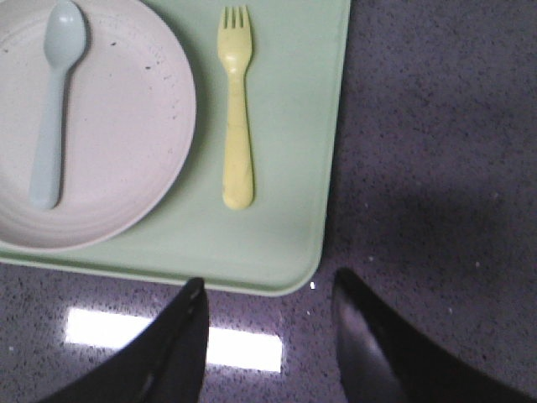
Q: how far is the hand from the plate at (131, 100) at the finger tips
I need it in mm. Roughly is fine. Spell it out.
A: Two hundred forty-four millimetres
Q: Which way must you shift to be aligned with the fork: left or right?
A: Left
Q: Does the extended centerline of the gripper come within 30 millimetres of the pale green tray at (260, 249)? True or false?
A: False
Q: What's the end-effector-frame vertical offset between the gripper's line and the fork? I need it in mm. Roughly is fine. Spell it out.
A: Up by seventy-five millimetres
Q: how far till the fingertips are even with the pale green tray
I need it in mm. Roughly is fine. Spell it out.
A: One hundred sixty-seven millimetres
